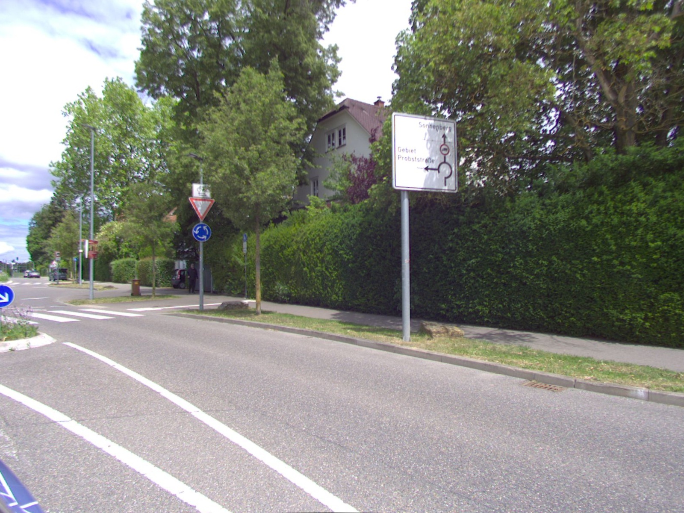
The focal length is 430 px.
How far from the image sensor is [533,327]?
1021 cm

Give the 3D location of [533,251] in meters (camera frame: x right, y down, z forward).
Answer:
(4.52, -0.12, 10.20)

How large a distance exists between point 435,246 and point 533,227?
2818 millimetres

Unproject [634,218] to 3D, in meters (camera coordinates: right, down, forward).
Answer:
(5.84, -0.74, 8.67)

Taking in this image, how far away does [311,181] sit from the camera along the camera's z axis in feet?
91.9

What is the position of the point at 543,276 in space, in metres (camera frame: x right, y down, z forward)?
(4.67, 0.45, 10.03)

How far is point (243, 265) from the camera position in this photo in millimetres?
21251

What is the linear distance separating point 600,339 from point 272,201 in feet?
30.3

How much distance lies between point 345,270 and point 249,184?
466 centimetres

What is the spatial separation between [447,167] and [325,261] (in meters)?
7.82

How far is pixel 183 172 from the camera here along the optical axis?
886 inches

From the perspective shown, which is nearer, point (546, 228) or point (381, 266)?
point (546, 228)

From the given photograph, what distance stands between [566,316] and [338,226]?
834cm

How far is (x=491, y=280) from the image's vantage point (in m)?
11.0

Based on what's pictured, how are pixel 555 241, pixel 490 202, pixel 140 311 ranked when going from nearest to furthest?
pixel 555 241 → pixel 490 202 → pixel 140 311

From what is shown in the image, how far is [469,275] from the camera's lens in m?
11.4

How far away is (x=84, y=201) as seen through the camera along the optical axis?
55285 millimetres

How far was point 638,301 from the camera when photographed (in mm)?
8582

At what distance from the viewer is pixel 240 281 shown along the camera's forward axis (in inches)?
859

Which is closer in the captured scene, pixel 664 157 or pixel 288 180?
pixel 664 157

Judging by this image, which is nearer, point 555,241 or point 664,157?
point 664,157

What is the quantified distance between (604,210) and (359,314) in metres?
7.76

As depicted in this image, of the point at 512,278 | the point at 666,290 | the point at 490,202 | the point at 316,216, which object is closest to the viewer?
the point at 666,290
